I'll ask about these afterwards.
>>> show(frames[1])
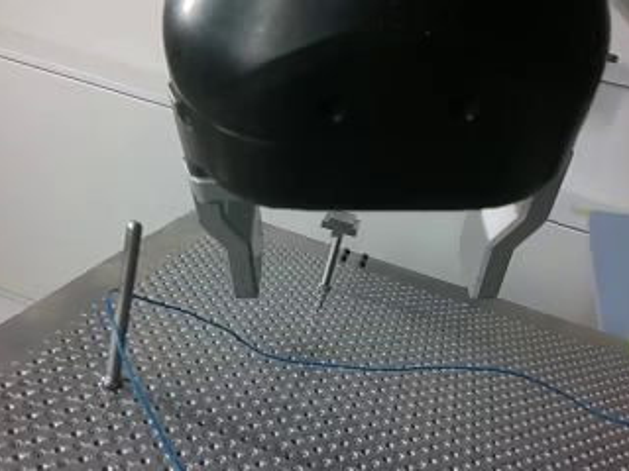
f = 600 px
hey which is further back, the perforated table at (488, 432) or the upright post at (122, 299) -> The perforated table.
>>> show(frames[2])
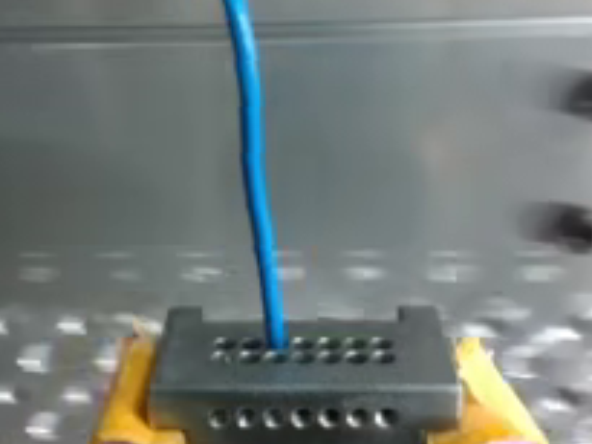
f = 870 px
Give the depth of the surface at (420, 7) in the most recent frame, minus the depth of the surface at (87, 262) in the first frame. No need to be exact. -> -147 cm.
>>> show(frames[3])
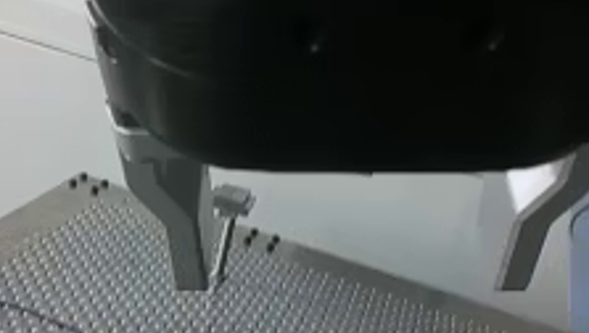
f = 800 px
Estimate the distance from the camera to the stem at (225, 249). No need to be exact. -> 90 cm.
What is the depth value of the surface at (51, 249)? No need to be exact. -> 86 cm.
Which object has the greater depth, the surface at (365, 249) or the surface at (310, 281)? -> The surface at (365, 249).
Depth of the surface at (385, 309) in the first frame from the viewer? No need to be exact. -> 79 cm.
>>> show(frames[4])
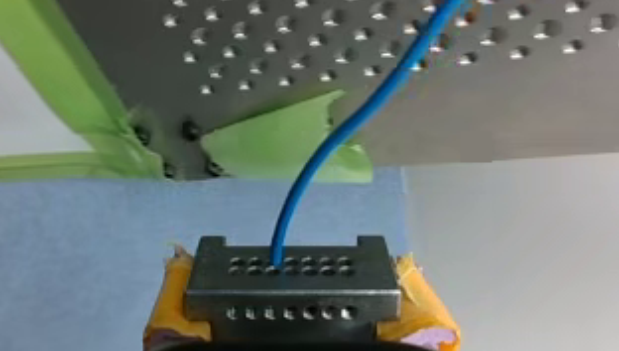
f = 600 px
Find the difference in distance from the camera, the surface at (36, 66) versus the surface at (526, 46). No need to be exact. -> 4 cm.
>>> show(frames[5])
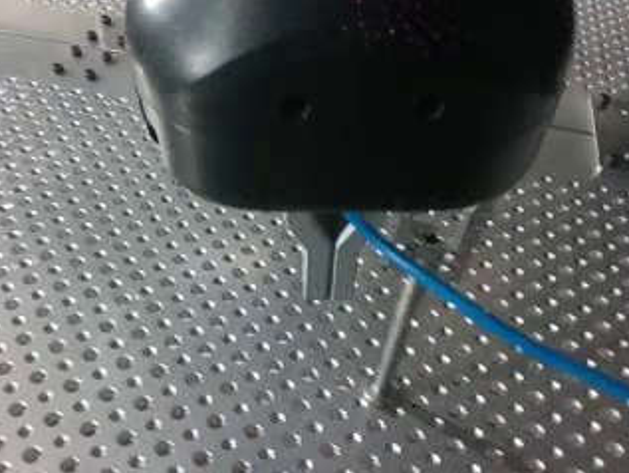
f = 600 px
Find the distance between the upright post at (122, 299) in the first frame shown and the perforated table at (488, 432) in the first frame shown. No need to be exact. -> 38 cm.
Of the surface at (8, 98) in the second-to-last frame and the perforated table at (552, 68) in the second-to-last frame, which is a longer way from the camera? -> The surface at (8, 98) in the second-to-last frame.
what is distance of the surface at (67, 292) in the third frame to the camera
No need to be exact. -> 79 cm.
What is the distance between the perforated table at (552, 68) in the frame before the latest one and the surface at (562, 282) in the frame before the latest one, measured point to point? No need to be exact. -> 24 cm.
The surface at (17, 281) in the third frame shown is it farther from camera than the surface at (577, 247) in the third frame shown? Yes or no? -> No.
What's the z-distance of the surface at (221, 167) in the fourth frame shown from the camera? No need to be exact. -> 33 cm.
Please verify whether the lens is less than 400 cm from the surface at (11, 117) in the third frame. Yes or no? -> Yes.
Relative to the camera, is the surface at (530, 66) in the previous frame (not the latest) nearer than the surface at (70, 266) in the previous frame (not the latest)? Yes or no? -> Yes.
